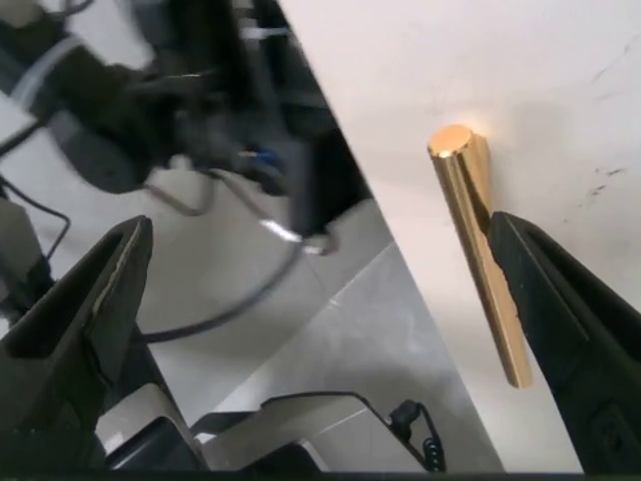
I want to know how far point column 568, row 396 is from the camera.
94 mm or so.
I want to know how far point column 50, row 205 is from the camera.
618 mm or so.
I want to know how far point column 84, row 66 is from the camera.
283 mm or so.
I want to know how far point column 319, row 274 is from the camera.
944 mm or so.
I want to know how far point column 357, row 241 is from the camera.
948 mm or so.
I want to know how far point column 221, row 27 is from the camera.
233 mm or so.
